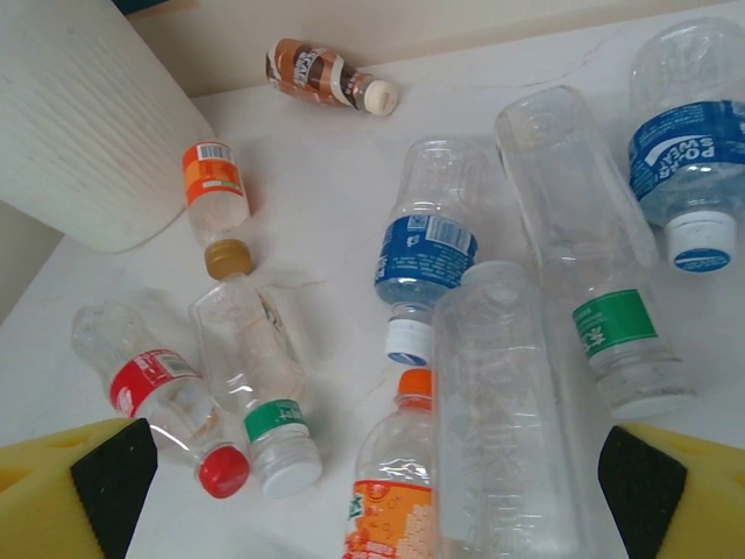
Operator: If a text caption were centered exactly between the blue-labelled bottle at (431, 243) and the big crushed bottle at (594, 239), on which side of the caption would the big crushed bottle at (594, 239) be: right or left?
Robot: right
Operator: In pixel coordinates, is x of the big crushed bottle at (594, 239) minus x of the blue-labelled bottle at (431, 243) positive or negative?
Robot: positive
